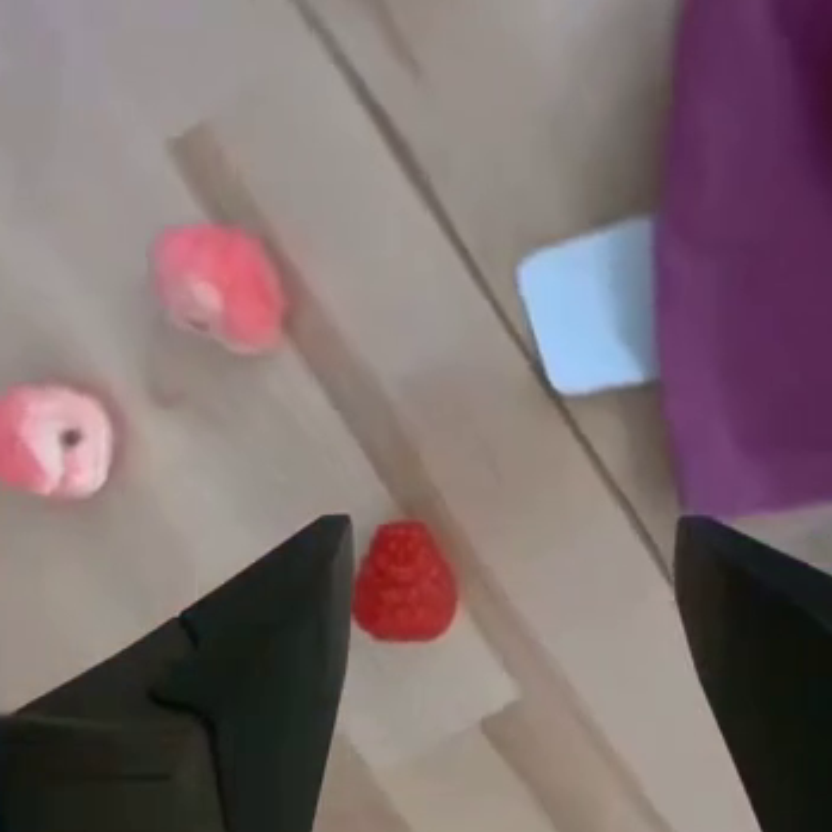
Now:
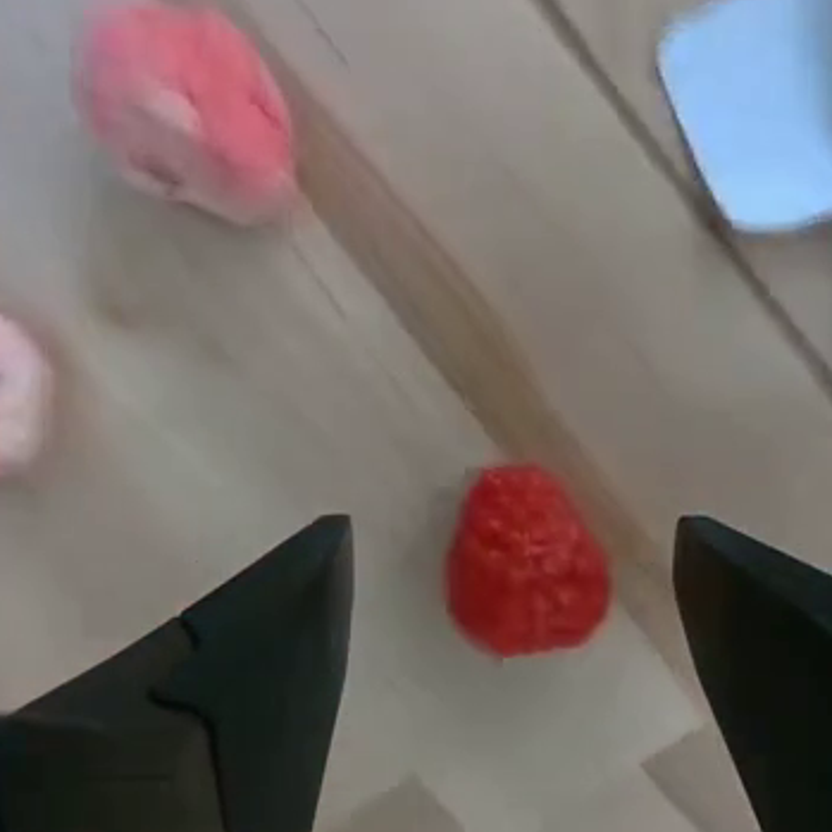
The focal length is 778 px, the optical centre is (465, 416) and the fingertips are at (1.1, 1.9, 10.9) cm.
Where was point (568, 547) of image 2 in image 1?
[431, 576]
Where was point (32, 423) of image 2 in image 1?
[103, 467]
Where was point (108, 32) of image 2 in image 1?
[172, 245]
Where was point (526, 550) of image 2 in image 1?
[403, 576]
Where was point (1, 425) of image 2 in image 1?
[84, 467]
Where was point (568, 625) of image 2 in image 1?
[425, 627]
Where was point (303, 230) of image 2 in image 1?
[284, 357]
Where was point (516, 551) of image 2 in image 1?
[397, 576]
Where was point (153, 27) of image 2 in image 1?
[200, 246]
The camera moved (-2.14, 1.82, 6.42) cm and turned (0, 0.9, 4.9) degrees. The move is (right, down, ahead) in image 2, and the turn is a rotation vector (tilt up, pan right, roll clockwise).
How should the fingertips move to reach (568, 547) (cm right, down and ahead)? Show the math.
In image 1: (431, 576)
Lens distortion: small
Without the rotation = (431, 576) rotated by (0, -0.9, -4.9) degrees = (433, 579)
Parallax in x = 433 - 568 = -135 px
Pixels from centre = 433 - 465 = -32 px
Depth = (focal length * move right - pixels from centre * move ahead) / parallax = (778 * (-2.14) - (-32) * 6.42) / (-135) = (-1664.92 - (-205.44)) / (-135) = -1459.48 / (-135) = 10.8 cm
Right of the camera = (x - centre x) * depth / focal length = (568 - 465) * 10.8 / 778 = 1.4 cm
Down from the camera = (y - centre y) * depth / focal length = (547 - 416) * 10.8 / 778 = 1.8 cm
Offset = (right, down, depth) - fingertips = (1.4, 1.8, 10.8) - (1.1, 1.9, 10.9) = (0.3, -0.1, -0.1) cm
Would the fingertips close on that exact spot? yes
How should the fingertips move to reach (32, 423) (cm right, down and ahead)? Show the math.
In image 1: (103, 467)
Lens distortion: small
Without the rotation = (103, 467) rotated by (0, -0.9, -4.9) degrees = (94, 499)
Parallax in y = 499 - 423 = 76 px
Pixels from centre = 499 - 416 = 83 px
Depth = (focal length * move down - pixels from centre * move ahead) / parallax = (778 * 1.82 - 83 * 6.42) / 76 = (1415.96 - 532.86) / 76 = 883.1 / 76 = 11.6 cm
Right of the camera = (x - centre x) * depth / focal length = (32 - 465) * 11.6 / 778 = -6.5 cm
Down from the camera = (y - centre y) * depth / focal length = (423 - 416) * 11.6 / 778 = 0.1 cm
Offset = (right, down, depth) - fingertips = (-6.5, 0.1, 11.6) - (1.1, 1.9, 10.9) = (-7.6, -1.8, 0.7) cm
Would the fingertips close on that exact spot? no
